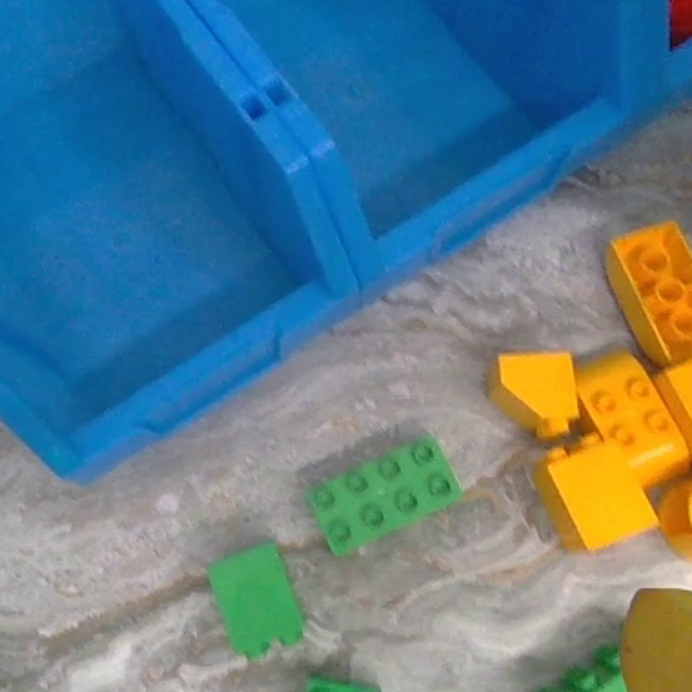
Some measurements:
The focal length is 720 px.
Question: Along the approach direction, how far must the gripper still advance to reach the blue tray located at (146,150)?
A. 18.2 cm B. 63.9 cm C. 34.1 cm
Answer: C

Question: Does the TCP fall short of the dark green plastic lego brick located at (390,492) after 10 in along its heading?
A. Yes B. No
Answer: B

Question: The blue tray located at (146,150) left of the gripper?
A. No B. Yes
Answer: B

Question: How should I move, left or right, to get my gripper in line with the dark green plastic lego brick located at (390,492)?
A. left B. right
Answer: B

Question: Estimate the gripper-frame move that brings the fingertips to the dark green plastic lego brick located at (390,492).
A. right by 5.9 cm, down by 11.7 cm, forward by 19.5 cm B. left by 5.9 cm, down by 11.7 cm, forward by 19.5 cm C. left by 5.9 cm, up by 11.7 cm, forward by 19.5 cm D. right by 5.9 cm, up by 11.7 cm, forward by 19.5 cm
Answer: A

